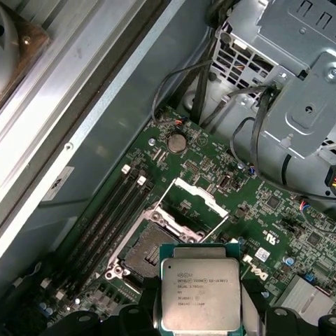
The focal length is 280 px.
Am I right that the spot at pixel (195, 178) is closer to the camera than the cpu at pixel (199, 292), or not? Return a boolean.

False

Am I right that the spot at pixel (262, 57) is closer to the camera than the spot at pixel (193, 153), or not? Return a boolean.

True

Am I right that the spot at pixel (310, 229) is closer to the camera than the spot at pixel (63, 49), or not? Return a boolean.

True

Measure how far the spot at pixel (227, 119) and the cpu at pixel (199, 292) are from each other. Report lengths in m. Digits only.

0.222

